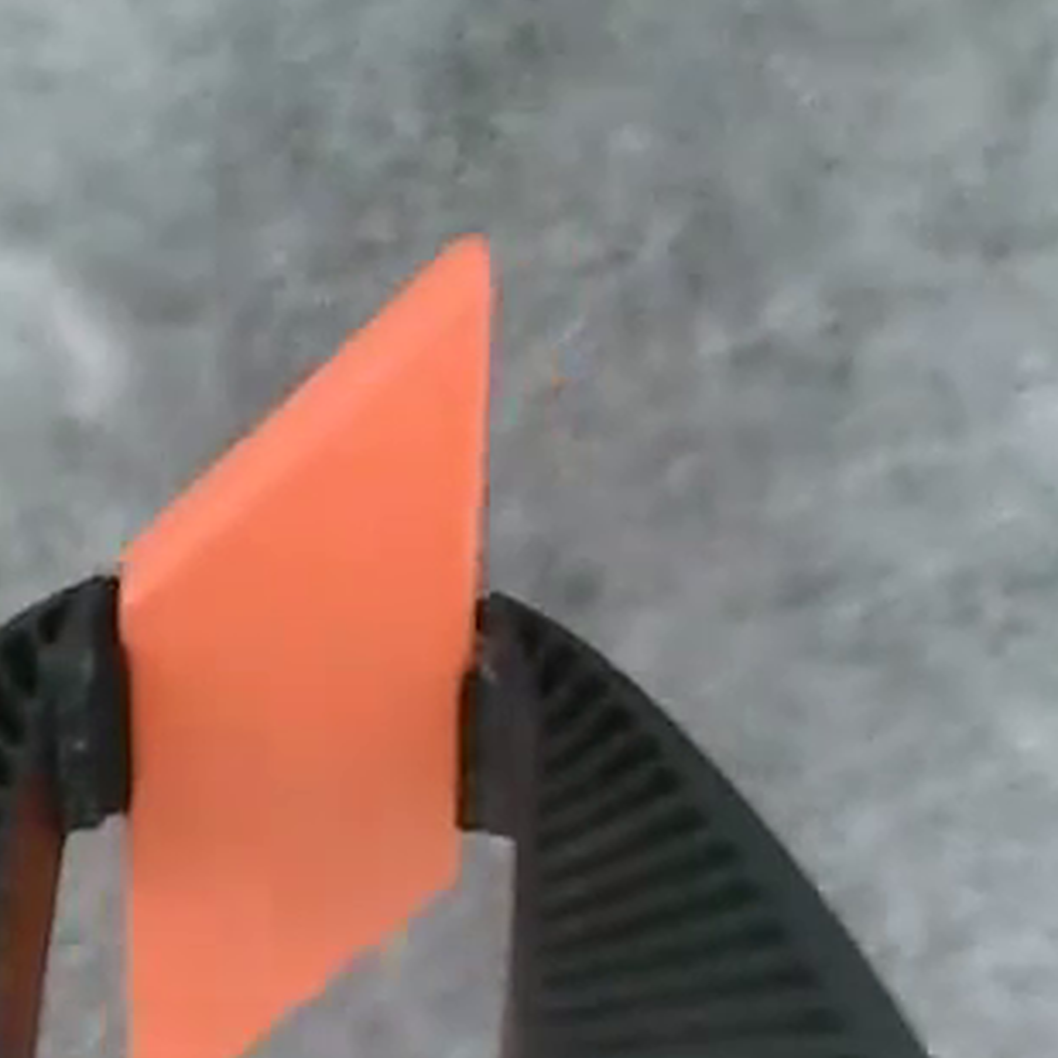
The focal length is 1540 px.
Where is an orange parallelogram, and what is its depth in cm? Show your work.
Location: (296, 600)
Edge pixels: (131, 676), (456, 688)
Size in the image = √((456 − 131)² + (688 − 676)²) = 325 px
True size ≈ 2.6 cm
Distance from the camera = focal length × true size ÷ size in the image = 1540 × 2.6 ÷ 325 = 12.3 cm
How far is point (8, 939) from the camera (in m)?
0.095
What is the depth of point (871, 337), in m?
0.161
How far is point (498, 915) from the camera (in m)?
0.165
